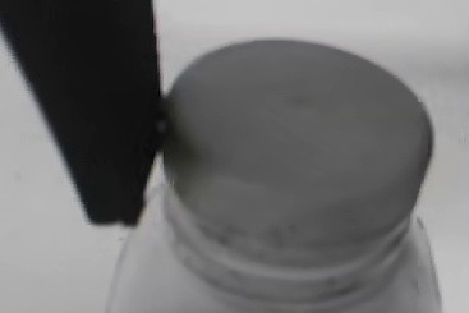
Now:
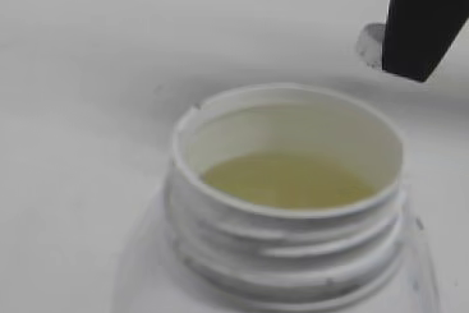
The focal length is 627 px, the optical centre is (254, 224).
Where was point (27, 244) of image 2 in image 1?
out of view
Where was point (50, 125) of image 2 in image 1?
out of view
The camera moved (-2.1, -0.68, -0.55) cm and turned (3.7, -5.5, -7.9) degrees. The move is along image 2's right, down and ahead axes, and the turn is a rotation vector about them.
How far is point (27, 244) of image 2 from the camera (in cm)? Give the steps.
In image 1: out of view, so can't triangulate
Estimated depth ≈ 24.8 cm
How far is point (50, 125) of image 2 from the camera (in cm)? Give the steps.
In image 1: out of view, so can't triangulate
Estimated depth ≈ 31.1 cm
